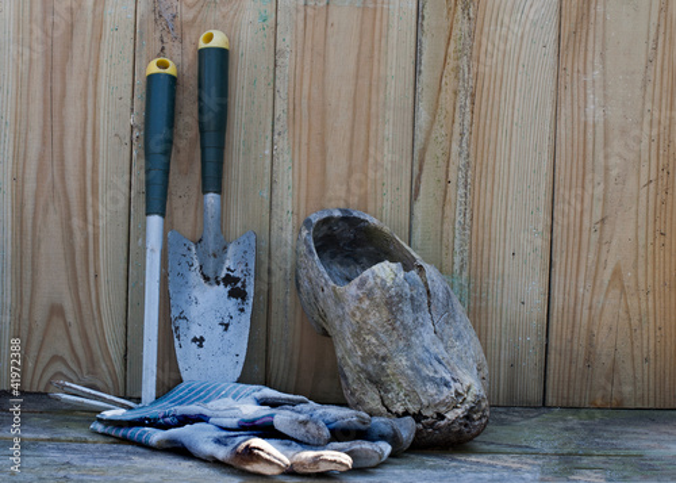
the weathered wooden shoe observed depth (m) = 0.901
the long metal shaft at (152, 306) range from camera (m) = 0.999
3D dist the pair of gloves at (258, 428) to the trowel handle at (212, 107) (m) = 0.311
object width the garden hand tool at (211, 257) (m) = 0.075
longest side of the garden hand tool at (211, 257) (m) = 0.310
the garden hand tool at (211, 257) depth (from camera) (m) = 1.031
real length of the pair of gloves (m) = 0.233
the trowel handle at (212, 107) est. width (m) = 0.024
